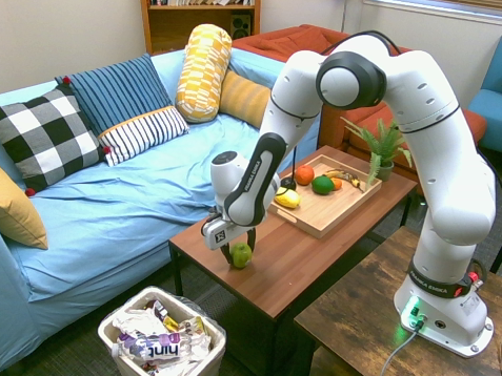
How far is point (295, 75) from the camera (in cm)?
83.3
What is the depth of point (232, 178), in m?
1.047
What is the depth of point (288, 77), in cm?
84.5
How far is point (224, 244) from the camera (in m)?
1.168
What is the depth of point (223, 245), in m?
1.167
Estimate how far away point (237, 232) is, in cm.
117.0
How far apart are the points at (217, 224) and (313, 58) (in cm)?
50.5
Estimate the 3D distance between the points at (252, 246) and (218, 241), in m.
0.140
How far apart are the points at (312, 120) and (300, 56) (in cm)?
13.8
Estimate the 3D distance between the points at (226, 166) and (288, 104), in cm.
24.7
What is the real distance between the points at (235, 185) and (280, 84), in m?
0.299
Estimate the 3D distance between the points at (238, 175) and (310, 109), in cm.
27.6
